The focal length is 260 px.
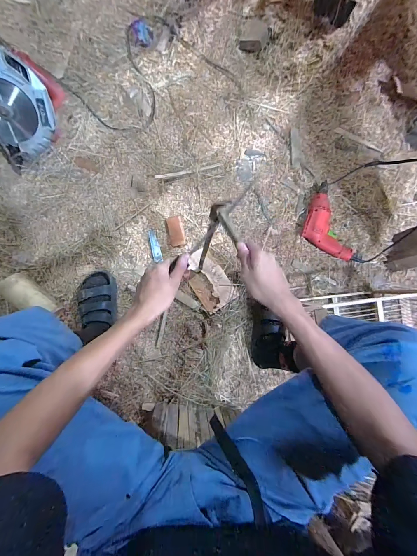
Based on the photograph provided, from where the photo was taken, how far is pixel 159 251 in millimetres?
830

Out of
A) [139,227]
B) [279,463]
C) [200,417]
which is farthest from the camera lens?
[139,227]

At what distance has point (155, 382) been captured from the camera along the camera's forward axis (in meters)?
0.785

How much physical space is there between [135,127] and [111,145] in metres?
0.102

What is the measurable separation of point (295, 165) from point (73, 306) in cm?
87.1

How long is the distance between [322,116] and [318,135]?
0.064m

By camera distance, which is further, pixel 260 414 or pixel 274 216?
pixel 274 216

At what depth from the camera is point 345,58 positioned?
0.852m

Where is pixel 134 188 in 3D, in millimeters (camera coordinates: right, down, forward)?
(-247, -297, 848)

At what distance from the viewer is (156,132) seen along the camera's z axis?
2.844 ft

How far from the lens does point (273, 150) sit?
2.932ft

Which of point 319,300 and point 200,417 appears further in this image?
point 319,300

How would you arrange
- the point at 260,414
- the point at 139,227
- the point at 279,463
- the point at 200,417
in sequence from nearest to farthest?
the point at 279,463
the point at 260,414
the point at 200,417
the point at 139,227

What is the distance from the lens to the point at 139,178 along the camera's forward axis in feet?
2.791

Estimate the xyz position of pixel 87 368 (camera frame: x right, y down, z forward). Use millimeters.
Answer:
(-163, 122, 344)

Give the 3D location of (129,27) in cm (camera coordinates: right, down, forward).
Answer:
(-26.6, -84.0, 85.4)

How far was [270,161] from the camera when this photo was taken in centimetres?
88.9

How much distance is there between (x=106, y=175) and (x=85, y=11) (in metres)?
0.571

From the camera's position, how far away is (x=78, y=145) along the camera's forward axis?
0.821 meters

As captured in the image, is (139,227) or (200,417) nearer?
(200,417)

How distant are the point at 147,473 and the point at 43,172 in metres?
0.872

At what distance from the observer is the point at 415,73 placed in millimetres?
904

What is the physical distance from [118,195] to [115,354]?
24.75 inches
